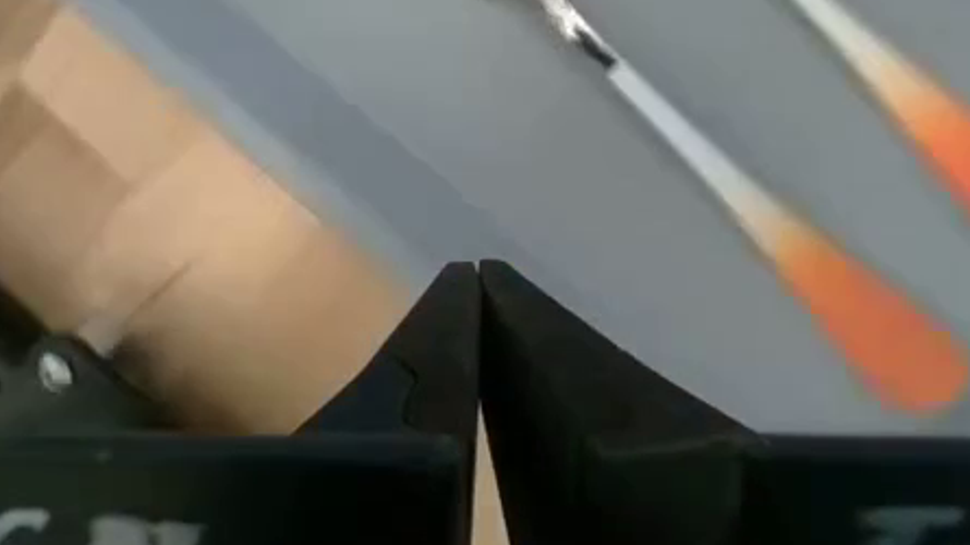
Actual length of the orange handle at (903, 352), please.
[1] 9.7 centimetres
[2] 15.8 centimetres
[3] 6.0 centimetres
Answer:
3
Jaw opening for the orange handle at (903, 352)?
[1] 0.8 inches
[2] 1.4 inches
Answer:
1
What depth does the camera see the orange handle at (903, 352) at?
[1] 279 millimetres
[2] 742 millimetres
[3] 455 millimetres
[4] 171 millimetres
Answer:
4
